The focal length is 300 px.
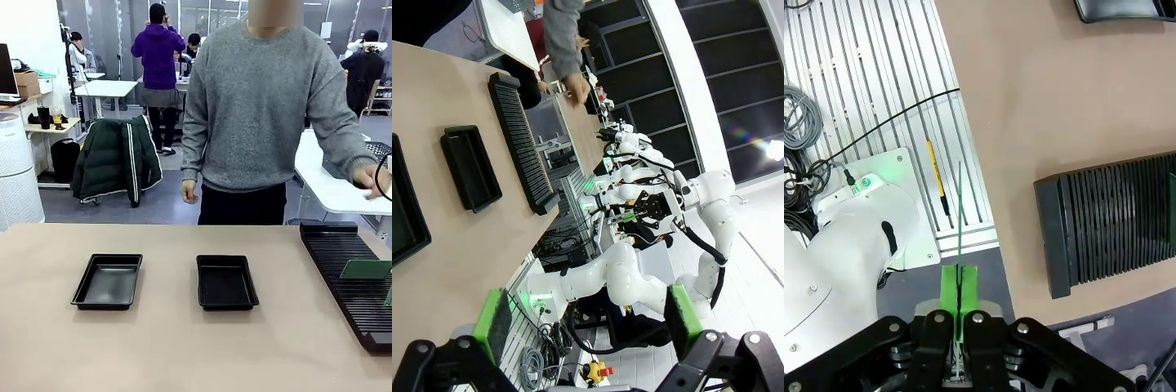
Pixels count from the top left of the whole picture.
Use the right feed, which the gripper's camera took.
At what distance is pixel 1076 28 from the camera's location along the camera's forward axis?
36.4 cm

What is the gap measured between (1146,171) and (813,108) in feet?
2.059

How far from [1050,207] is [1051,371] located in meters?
0.313

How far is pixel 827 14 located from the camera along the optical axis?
1.547 ft

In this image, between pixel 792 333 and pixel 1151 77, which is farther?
pixel 1151 77

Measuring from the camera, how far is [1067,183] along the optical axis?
40.2cm

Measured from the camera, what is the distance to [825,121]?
53.5 cm

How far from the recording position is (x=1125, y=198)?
0.407 m

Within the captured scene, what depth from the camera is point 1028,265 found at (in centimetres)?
45.8

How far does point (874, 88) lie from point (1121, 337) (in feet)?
6.172

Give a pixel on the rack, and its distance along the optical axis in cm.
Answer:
[1108, 220], 41.6 cm

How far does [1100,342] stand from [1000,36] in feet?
5.905

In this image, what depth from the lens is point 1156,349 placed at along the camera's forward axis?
1610 mm

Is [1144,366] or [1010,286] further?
[1144,366]

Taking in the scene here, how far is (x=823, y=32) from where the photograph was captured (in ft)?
1.582

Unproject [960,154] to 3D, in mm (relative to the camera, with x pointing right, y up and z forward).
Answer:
(-35, 78, 545)

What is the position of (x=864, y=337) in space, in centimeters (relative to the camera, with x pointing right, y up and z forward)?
(-4.0, -5.0, 8.8)

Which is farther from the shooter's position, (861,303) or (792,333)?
(861,303)
